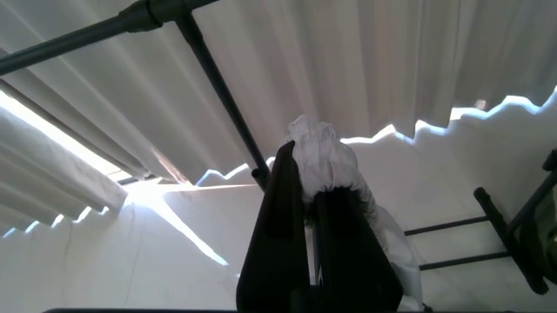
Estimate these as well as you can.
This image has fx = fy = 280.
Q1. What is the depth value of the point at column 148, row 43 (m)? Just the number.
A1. 1.015

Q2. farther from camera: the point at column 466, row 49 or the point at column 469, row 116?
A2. point at column 469, row 116

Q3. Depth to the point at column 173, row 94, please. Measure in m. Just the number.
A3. 1.197

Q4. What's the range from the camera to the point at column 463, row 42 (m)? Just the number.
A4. 1.060

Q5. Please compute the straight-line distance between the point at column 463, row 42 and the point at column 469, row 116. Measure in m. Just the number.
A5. 0.486

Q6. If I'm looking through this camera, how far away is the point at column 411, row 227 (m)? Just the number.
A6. 1.178

